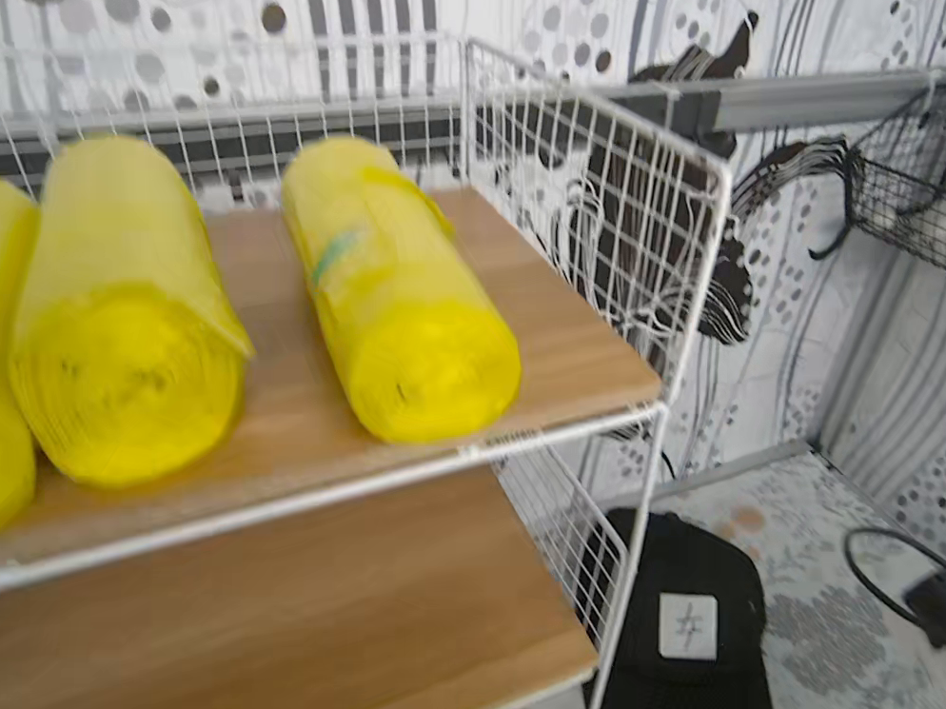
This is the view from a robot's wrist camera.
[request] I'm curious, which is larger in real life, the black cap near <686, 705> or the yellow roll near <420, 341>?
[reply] black cap
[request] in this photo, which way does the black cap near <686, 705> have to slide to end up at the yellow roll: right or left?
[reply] left
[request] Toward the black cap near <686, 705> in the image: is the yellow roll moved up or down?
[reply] down
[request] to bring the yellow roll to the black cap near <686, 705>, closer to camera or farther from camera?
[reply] farther
